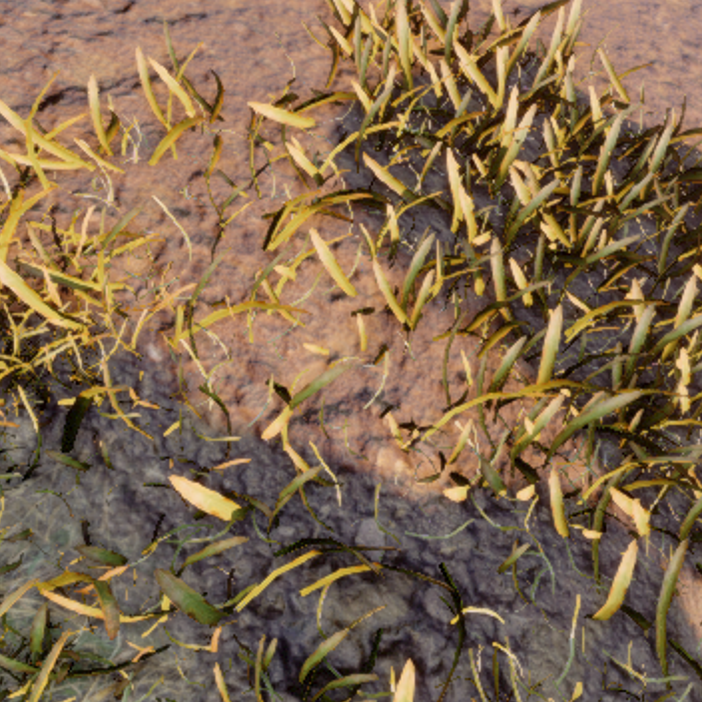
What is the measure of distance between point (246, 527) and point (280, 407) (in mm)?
698

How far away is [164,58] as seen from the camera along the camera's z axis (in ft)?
16.8

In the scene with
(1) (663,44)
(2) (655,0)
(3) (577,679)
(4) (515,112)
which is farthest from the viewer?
(2) (655,0)

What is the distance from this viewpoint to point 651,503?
406 centimetres

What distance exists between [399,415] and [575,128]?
11.4 feet

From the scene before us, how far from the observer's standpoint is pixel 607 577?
3688 mm

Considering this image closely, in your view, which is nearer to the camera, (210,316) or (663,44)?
(210,316)

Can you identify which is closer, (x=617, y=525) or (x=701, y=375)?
(x=617, y=525)

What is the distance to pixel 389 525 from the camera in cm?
361

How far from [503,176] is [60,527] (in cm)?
380

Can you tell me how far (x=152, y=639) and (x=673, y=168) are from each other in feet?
20.0

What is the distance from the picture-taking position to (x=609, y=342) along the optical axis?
450 centimetres

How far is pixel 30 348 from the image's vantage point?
12.1 feet

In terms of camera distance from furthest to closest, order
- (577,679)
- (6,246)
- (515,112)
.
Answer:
1. (515,112)
2. (6,246)
3. (577,679)

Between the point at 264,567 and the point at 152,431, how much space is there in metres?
0.92

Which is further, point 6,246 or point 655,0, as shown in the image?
point 655,0

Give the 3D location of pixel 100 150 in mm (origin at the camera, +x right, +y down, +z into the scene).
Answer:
(-1634, -1356, 4463)

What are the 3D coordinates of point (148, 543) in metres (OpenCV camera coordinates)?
(-0.94, 0.91, 3.31)

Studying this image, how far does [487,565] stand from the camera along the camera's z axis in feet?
11.9

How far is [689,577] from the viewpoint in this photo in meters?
3.85

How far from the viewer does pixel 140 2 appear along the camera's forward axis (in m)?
5.44

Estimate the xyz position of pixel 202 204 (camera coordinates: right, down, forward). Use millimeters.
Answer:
(-971, -1006, 4446)

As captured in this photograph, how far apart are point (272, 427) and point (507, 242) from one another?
260 centimetres
